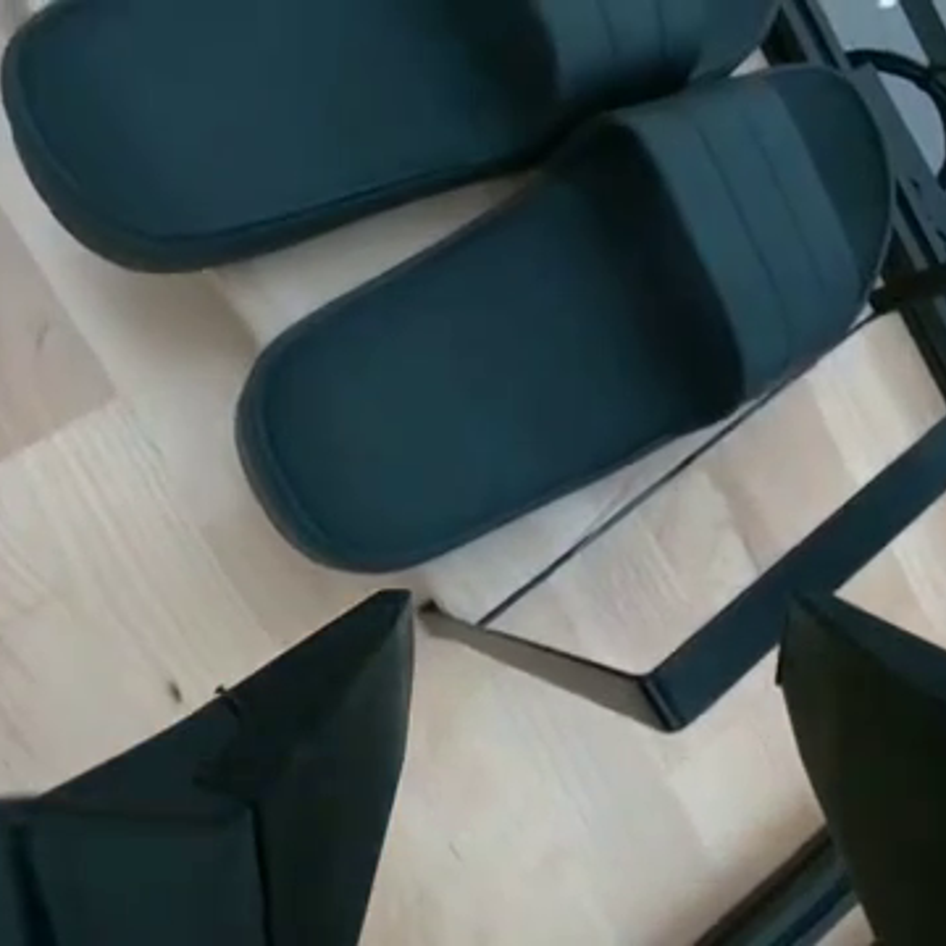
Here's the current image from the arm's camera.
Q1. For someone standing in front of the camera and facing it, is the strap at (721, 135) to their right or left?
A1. left

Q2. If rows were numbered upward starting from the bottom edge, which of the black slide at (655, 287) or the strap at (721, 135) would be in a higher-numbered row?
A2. the strap

